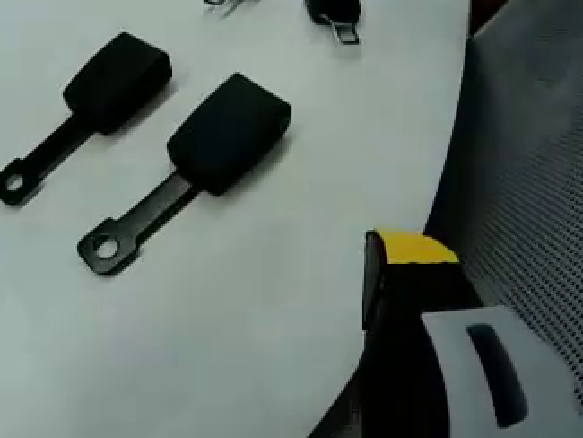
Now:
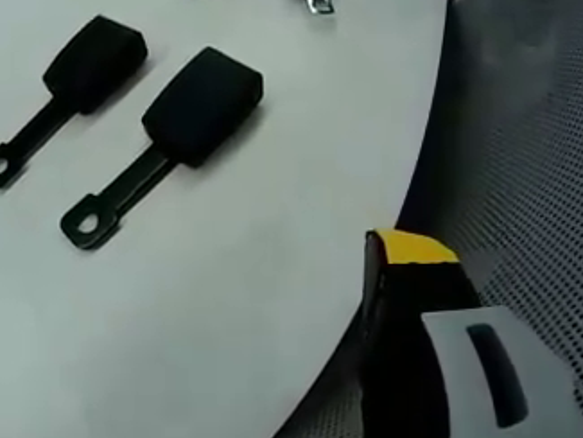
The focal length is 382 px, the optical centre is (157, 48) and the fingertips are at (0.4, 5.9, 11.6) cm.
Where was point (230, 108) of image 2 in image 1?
[256, 138]
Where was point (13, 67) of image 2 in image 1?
[29, 75]
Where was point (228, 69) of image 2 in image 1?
[256, 97]
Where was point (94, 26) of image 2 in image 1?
[118, 43]
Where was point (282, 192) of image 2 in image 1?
[305, 225]
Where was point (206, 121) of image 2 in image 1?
[233, 150]
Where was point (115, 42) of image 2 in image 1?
[140, 61]
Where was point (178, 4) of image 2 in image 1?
[203, 24]
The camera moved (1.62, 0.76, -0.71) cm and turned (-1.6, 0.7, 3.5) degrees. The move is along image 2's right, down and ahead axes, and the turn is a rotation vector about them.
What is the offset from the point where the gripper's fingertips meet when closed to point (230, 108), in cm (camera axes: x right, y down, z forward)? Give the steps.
Match in image 1: (256, 138)
Lens distortion: too large to triangulate
Estimated depth ≈ 22.9 cm
Right of the camera ≈ 4.5 cm
Down from the camera ≈ 3.7 cm
Offset = (right, down, depth) - fingertips = (4.5, 3.7, 22.9) - (0.4, 5.9, 11.6) = (4.1, -2.2, 11.3) cm
If I closed now, would that point be between the fingertips? no
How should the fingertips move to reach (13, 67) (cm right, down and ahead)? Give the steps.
Match in image 1: (29, 75)
Lens distortion: too large to triangulate
Estimated depth ≈ 32.2 cm
Right of the camera ≈ -12.8 cm
Down from the camera ≈ 1.6 cm
Offset = (right, down, depth) - fingertips = (-12.8, 1.6, 32.2) - (0.4, 5.9, 11.6) = (-13.2, -4.3, 20.6) cm
If I closed now, would that point be between the fingertips? no
